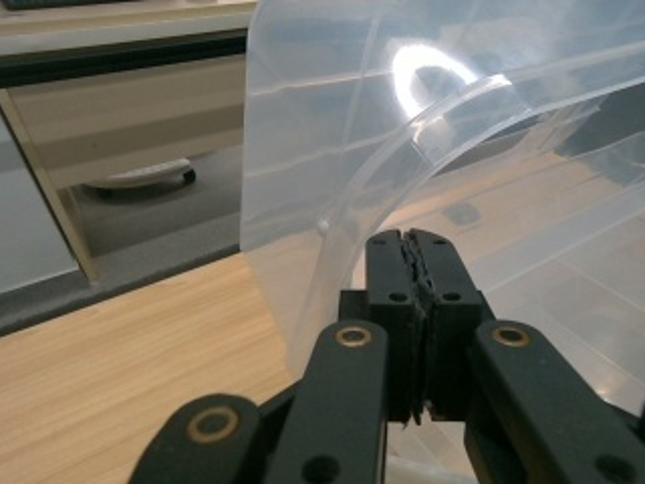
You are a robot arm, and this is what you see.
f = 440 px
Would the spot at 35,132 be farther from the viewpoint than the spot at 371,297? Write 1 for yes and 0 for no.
1
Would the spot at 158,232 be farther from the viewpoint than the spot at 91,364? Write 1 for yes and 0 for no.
1
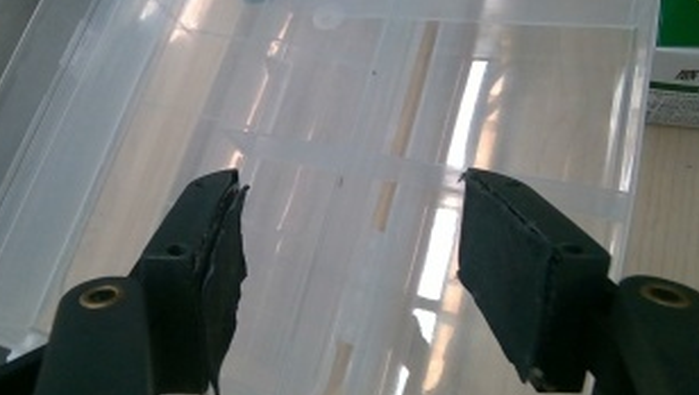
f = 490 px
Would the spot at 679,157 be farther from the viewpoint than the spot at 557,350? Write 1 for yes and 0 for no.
1
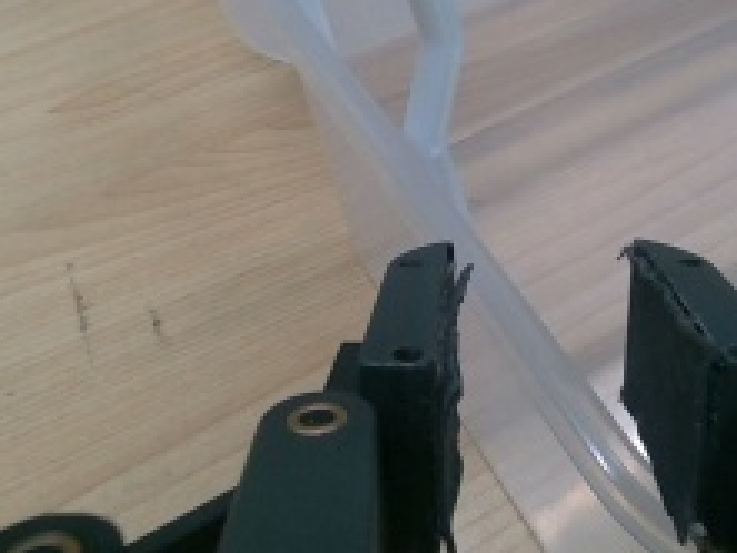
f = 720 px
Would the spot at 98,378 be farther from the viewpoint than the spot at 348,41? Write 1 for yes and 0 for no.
0
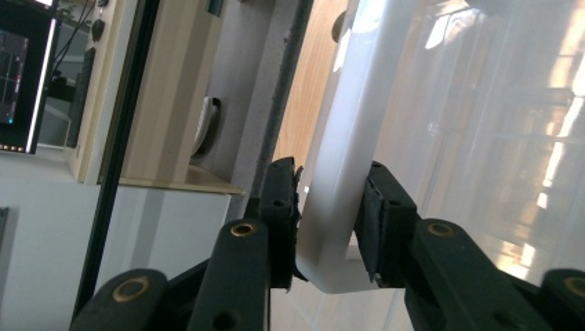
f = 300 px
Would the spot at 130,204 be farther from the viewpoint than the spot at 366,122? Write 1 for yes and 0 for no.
1
